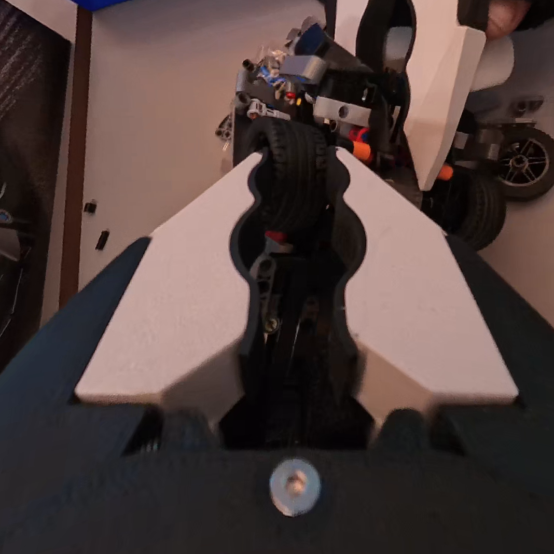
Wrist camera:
distance from the point at <373, 465> to the table at <151, 75>?

0.373 m

Quick one: depth of the point at <493, 393>?

0.066 m

Camera distance of the table at <151, 75>?

0.346 m

Who is nearer to the camera, the point at <373, 465> or the point at <201, 41>?

the point at <373, 465>

What distance separates the point at <247, 350> from the camera?

0.075 m

I wonder if the point at <169, 345> is further away from the camera than the point at <194, 532>. Return a boolean.

true

From this vantage point, how far off is the point at <58, 492>?

0.060 m

